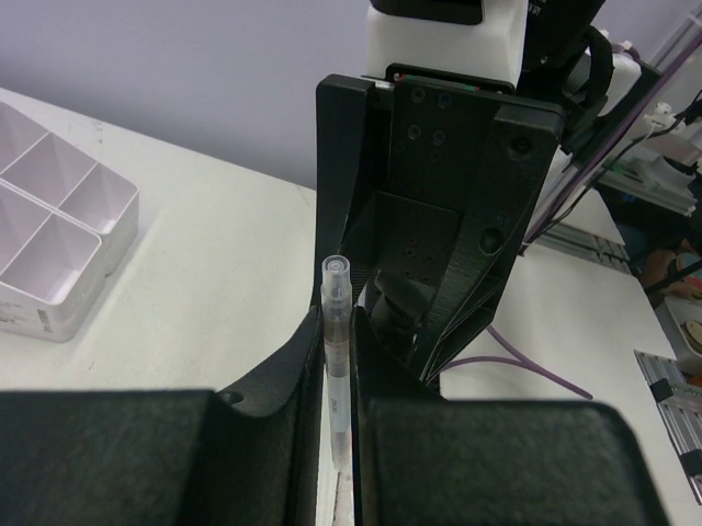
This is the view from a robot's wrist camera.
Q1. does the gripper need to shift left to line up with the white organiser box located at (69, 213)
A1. Yep.

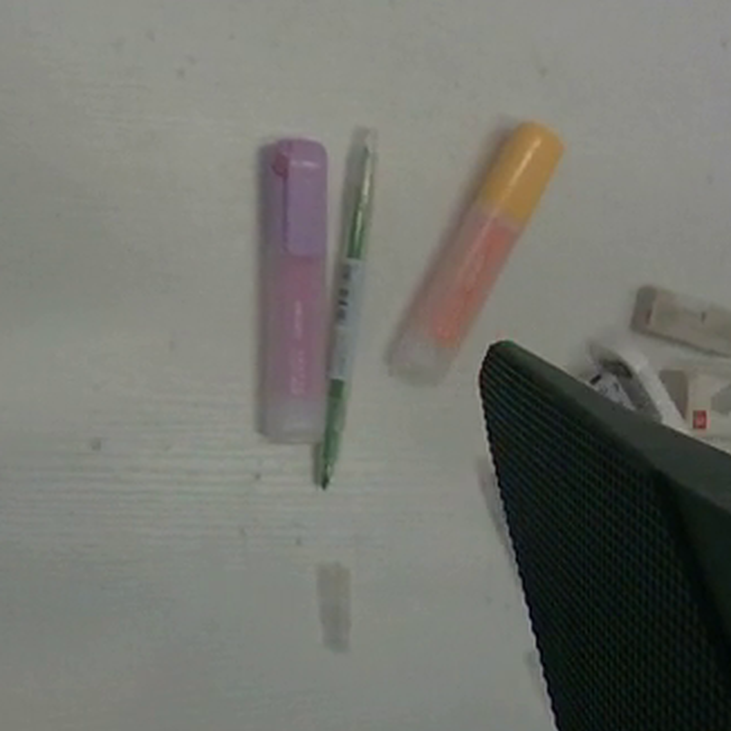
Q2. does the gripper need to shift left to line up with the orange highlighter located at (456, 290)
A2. Nope.

